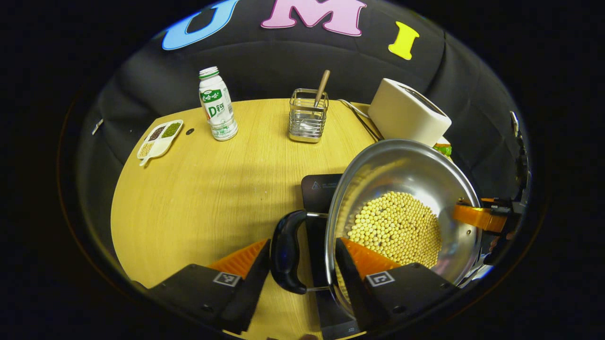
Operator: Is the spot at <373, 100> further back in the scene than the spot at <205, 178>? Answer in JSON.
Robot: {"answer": true}
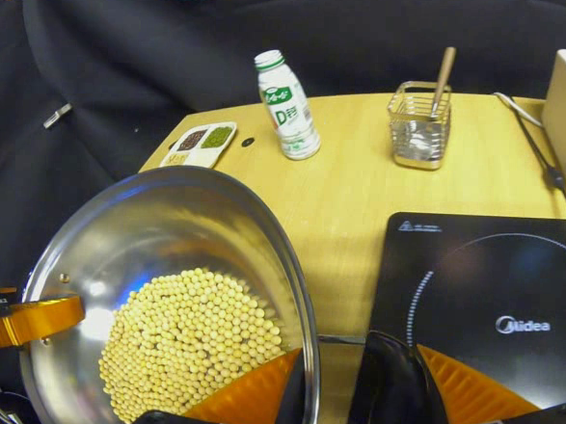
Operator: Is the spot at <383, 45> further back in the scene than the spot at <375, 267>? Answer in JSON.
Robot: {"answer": true}
